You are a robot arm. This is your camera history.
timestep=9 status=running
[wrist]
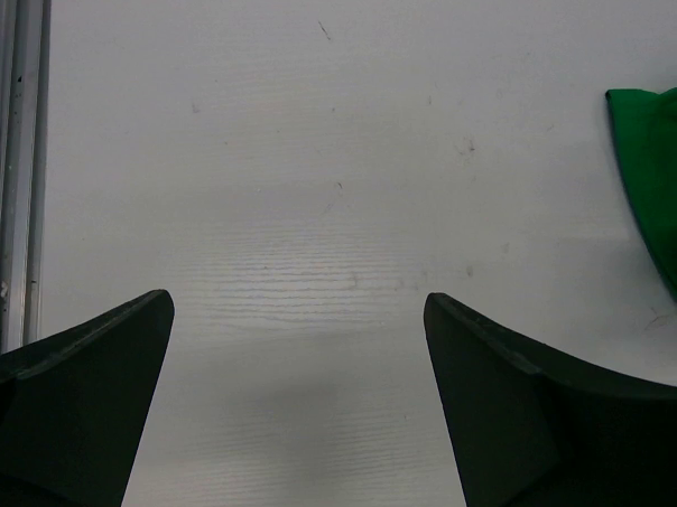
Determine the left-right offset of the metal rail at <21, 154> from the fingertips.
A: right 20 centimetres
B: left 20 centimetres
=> B
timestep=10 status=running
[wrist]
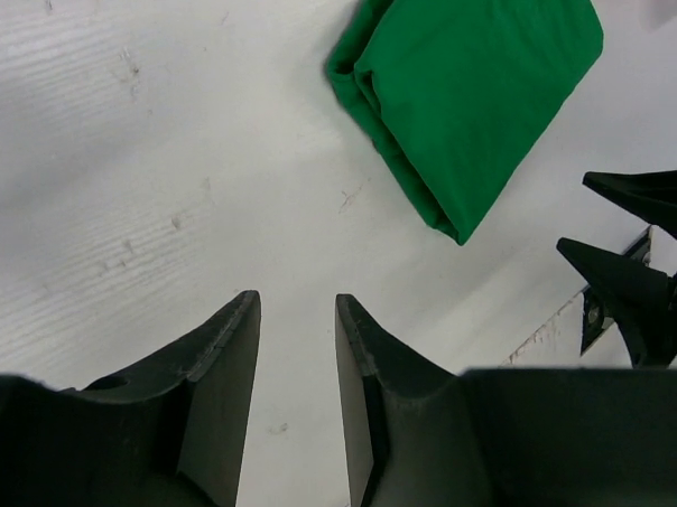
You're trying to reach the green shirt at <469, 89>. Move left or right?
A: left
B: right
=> B
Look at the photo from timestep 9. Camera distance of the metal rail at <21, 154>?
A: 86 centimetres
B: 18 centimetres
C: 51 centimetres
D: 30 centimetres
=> D
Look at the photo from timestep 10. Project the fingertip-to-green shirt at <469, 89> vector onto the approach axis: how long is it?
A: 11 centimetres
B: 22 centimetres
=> B
